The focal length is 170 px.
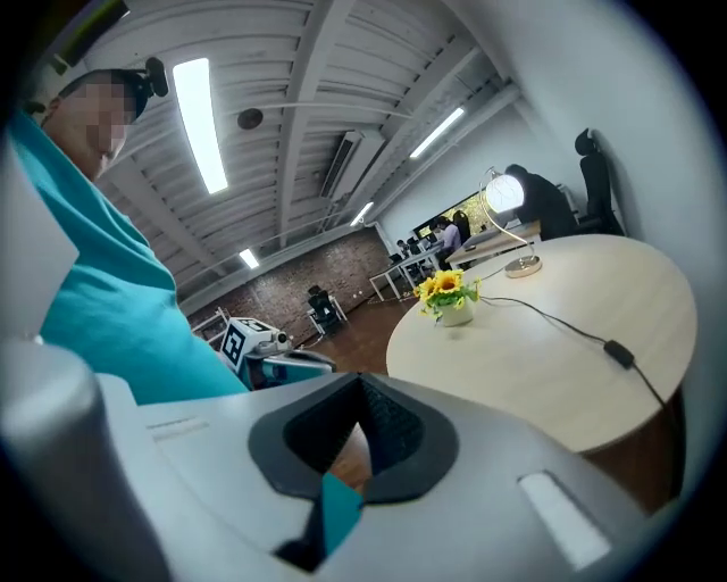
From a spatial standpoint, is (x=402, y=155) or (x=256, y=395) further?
(x=402, y=155)

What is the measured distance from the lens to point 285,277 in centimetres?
437.3

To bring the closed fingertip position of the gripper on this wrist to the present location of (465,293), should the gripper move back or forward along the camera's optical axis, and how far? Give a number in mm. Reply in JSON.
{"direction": "forward", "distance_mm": 349}

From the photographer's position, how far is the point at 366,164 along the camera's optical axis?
2717 mm

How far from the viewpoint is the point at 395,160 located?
3112 mm

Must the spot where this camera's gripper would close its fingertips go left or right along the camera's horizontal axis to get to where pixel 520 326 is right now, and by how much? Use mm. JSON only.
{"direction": "right", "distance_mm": 363}

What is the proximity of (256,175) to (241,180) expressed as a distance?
22.7cm

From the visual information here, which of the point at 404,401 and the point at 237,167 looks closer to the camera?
the point at 404,401

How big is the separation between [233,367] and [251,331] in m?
0.065

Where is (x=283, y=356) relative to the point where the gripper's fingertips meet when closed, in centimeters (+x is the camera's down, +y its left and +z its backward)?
(5.0, 11.1, -12.3)

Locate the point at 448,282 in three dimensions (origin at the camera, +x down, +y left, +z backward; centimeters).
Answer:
(-1.3, -25.3, -48.0)

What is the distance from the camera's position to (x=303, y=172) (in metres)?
2.497

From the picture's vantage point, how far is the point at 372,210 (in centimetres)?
455.3

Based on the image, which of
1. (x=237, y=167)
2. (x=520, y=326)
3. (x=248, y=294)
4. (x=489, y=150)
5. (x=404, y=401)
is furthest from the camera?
(x=248, y=294)

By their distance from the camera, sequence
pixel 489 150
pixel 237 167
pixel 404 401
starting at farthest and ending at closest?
pixel 489 150, pixel 237 167, pixel 404 401

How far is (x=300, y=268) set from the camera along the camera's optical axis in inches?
177.00

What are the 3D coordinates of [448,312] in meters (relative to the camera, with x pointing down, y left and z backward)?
(0.075, -0.253, -0.476)

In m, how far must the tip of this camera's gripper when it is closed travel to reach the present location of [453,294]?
0.443

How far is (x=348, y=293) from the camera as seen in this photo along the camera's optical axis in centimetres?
478.1

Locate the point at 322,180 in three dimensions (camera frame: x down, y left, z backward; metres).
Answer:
(-2.055, 0.794, -2.943)

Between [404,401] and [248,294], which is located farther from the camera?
[248,294]

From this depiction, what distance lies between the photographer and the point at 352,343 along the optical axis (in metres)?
2.903

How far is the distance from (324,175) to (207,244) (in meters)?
2.712

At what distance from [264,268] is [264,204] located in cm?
197.9

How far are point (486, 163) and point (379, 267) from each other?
374.5 centimetres

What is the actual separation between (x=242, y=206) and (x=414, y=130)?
3279 mm

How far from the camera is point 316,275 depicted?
4.603 metres
